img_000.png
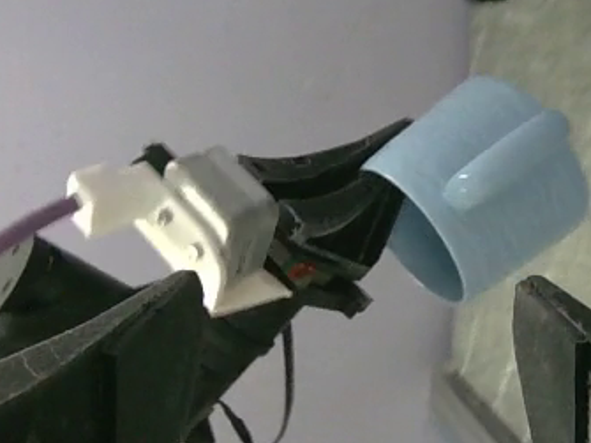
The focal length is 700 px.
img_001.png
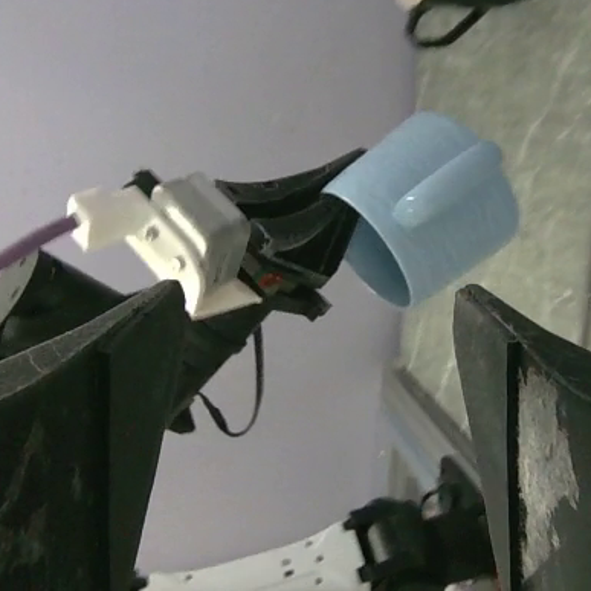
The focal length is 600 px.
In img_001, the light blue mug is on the right.
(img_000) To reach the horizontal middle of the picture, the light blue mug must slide left.
